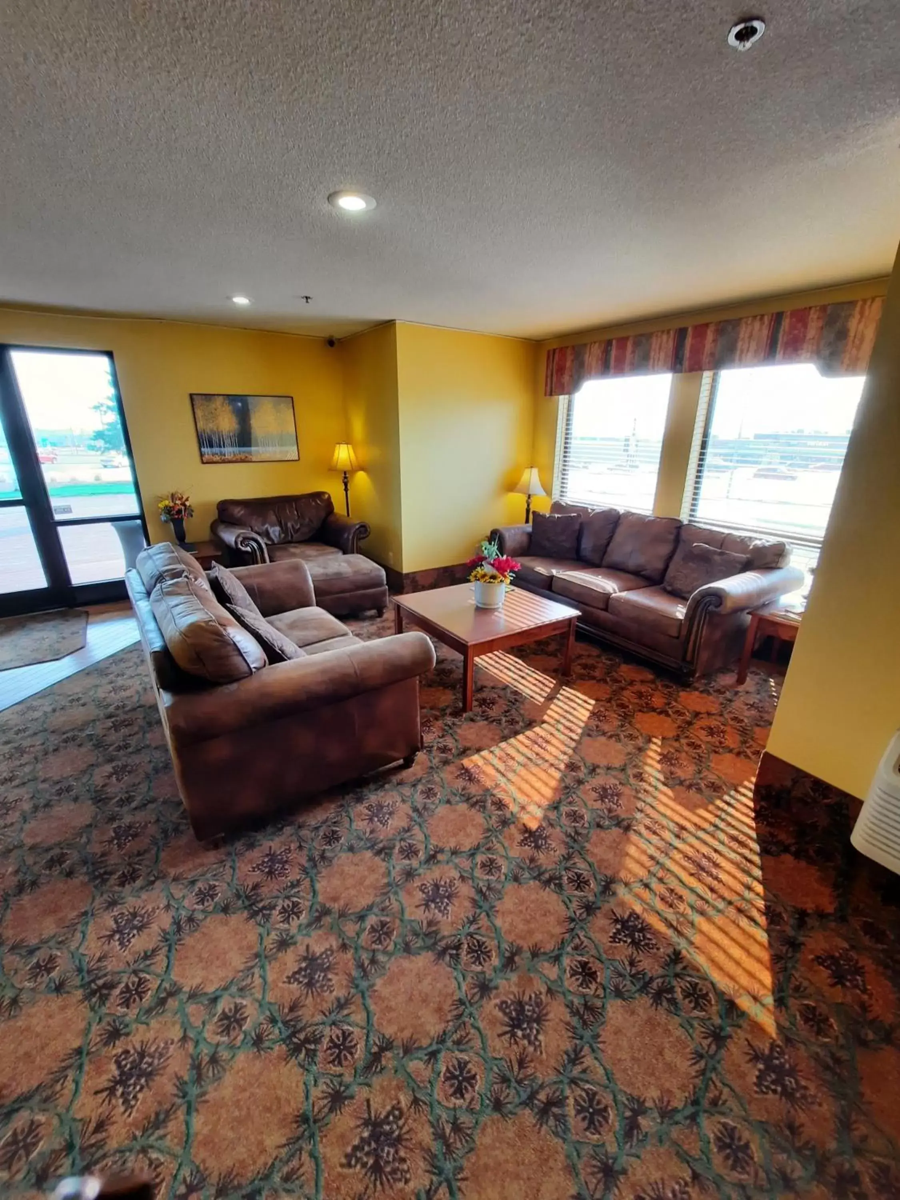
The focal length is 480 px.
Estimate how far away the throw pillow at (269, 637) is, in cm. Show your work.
Opposite edges: (225, 606), (290, 660)
True size ≈ 39.7 cm
Size in pixels = √((290 − 225)² + (660 − 606)²) = 85 px
Distance from the camera = focal length × true size / size in pixels = 480 × 39.7 / 85 = 224.2 cm
